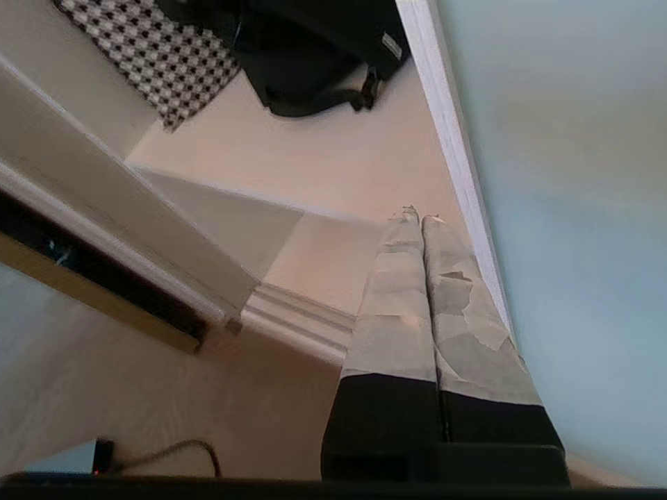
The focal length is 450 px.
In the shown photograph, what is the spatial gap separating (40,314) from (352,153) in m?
1.436

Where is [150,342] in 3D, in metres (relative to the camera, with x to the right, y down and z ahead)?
(-0.509, 0.260, 1.304)

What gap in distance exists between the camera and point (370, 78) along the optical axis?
600mm

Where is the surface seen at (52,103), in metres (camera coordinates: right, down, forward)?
(-0.425, -0.224, 0.718)

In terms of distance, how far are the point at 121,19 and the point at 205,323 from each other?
800mm

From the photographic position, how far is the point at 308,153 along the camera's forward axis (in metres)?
0.622

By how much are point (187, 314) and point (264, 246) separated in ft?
1.052

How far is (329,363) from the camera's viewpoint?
3.478ft

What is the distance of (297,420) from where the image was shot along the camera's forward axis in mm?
1017

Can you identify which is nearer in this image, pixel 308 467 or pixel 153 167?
pixel 153 167

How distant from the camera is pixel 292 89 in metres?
0.621

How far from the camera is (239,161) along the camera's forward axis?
0.676 meters

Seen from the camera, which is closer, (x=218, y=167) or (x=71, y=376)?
(x=218, y=167)

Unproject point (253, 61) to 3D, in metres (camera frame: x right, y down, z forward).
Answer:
(-0.105, -0.251, 0.605)

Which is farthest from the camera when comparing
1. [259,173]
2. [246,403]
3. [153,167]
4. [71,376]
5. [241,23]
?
[71,376]

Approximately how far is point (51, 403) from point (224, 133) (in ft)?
3.474

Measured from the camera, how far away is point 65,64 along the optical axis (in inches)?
28.08

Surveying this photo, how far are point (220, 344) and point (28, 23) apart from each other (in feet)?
2.611

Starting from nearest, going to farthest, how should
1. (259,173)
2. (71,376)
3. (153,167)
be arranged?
(259,173), (153,167), (71,376)

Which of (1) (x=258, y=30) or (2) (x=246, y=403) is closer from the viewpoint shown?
(1) (x=258, y=30)

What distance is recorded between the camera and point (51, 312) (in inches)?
60.96

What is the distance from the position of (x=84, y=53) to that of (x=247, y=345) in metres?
0.728

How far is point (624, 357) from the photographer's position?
355mm
